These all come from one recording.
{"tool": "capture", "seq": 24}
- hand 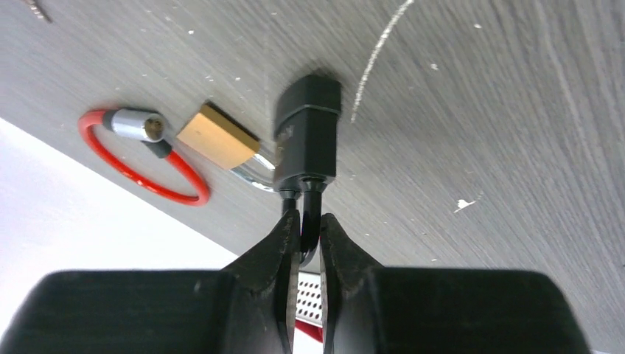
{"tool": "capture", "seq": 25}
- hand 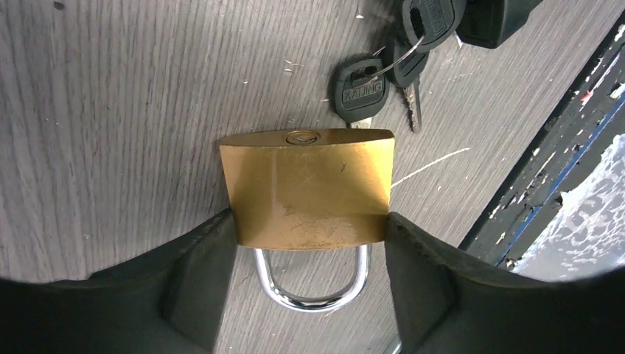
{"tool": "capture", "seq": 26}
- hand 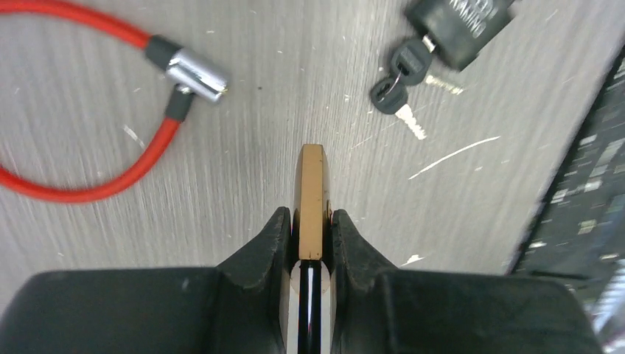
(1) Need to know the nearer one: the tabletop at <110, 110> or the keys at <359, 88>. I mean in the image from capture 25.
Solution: The tabletop
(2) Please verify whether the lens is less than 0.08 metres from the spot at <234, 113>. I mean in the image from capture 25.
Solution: No
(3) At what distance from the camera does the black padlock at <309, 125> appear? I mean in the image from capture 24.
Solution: 0.142 metres
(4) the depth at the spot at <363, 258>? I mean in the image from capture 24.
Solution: 0.088 metres
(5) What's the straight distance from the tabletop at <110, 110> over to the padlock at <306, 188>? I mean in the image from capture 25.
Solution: 0.072 metres
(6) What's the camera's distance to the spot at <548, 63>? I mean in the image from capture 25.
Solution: 0.185 metres
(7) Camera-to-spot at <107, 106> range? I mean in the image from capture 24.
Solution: 0.303 metres
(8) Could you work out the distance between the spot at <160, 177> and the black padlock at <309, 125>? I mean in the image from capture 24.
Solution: 0.365 metres
